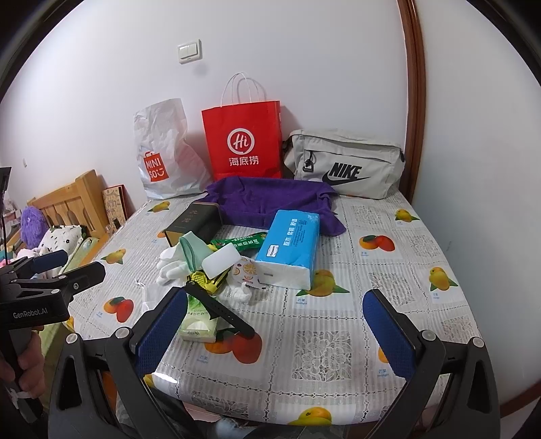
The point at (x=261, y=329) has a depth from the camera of eleven inches.
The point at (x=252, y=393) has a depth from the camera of eight inches.
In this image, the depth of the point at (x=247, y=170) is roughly twenty-five inches.
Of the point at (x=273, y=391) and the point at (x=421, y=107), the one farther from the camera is the point at (x=421, y=107).
